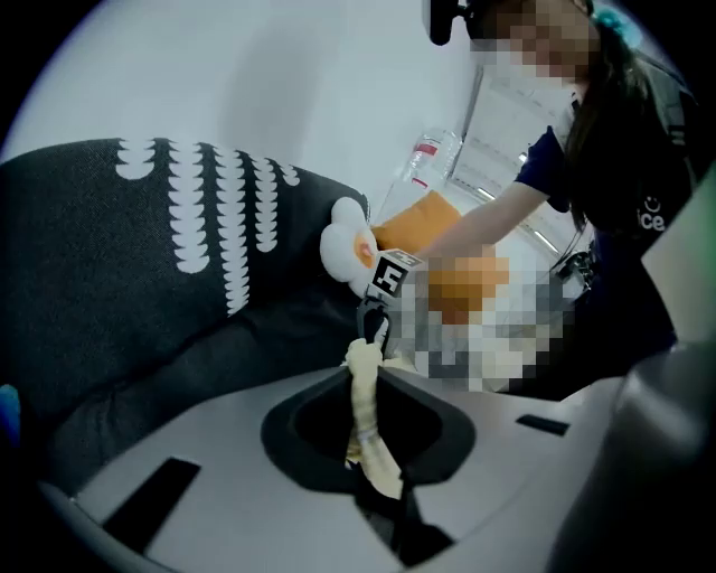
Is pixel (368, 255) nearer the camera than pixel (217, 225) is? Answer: No
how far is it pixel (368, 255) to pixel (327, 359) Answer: 12.8 inches
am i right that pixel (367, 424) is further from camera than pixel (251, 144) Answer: No
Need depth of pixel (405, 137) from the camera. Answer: 28.9 inches
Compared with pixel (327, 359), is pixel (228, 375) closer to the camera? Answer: Yes
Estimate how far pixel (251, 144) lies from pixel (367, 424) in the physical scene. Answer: 16.8 inches
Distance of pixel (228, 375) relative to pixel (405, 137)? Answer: 46.5 inches
